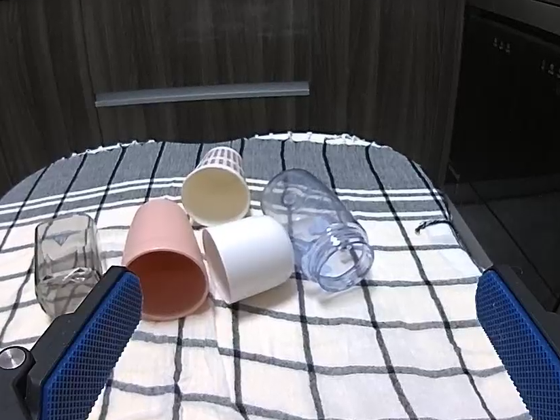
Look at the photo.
Horizontally in the camera view, the space between the pink cup near [172, 247] and the plastic bottle near [334, 255] lies on which side of the plastic bottle near [334, 255], right or left?
Answer:
left
To drag a cursor across this photo from the paper cup near [247, 255] to the plastic bottle near [334, 255], which way would you move the mouse, left or right?
Answer:
right
Is the pixel column number of the pink cup near [172, 247] lower than that of the image's centre column?
Answer:
yes
